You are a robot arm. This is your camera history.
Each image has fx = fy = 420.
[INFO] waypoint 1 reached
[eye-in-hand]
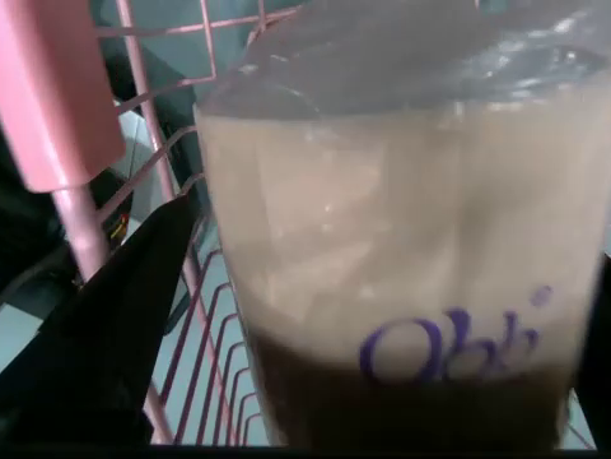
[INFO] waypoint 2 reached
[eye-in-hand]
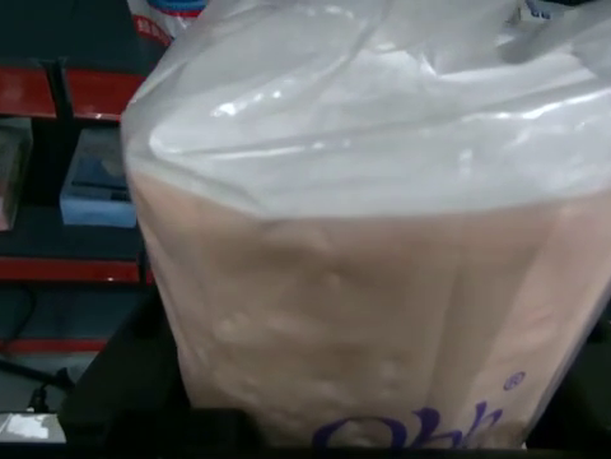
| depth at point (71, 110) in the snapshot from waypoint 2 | 355 mm |
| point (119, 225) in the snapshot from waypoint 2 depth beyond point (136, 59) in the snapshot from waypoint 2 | 368 mm |
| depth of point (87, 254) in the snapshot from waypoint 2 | 701 mm |
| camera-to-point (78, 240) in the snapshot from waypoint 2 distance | 706 mm |
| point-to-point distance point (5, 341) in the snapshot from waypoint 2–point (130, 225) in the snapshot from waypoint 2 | 534 mm |
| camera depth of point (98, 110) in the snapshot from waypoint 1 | 108 mm |
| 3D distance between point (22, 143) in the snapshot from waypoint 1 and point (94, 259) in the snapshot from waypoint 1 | 30 mm |
